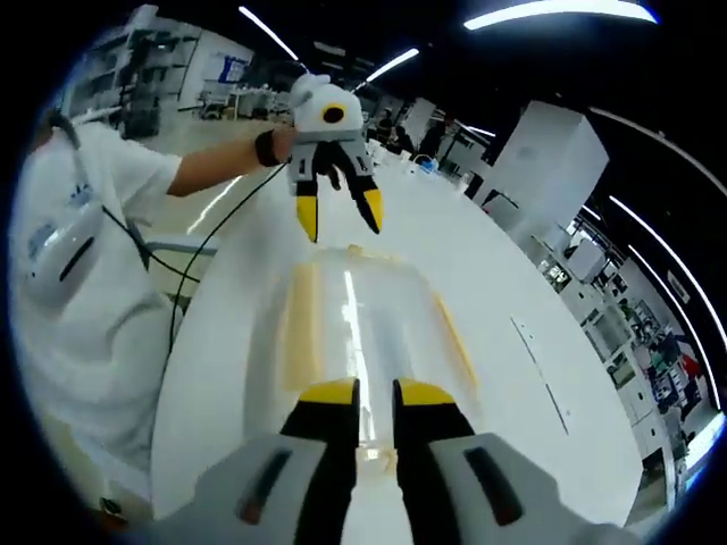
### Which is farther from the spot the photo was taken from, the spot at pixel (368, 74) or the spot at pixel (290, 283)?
the spot at pixel (368, 74)

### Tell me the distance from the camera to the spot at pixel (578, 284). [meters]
1.75 metres

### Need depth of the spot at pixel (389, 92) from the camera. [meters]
4.68 metres

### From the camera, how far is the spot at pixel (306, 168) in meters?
0.24 metres

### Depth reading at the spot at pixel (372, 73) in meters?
4.31 metres

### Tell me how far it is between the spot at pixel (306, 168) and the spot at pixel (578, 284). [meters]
2.60 metres

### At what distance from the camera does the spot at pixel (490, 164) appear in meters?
3.33 metres

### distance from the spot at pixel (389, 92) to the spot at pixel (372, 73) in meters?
0.70 metres

